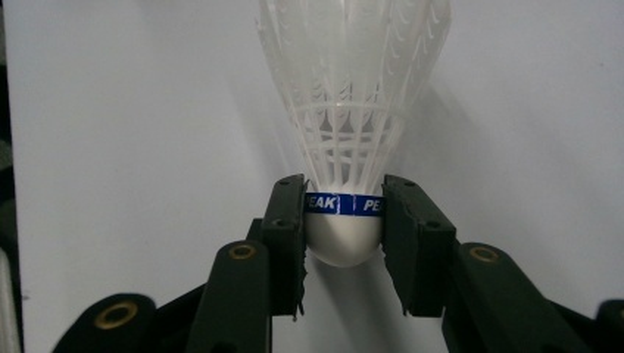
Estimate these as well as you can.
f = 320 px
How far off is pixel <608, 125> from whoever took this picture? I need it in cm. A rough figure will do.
That's 13 cm.

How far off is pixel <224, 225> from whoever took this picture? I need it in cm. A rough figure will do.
That's 13 cm.

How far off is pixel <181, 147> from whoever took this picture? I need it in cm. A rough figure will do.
That's 14 cm.

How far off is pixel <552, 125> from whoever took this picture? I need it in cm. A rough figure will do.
That's 13 cm.

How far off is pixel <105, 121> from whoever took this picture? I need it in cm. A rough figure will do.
That's 15 cm.

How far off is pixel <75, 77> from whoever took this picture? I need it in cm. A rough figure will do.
That's 16 cm.

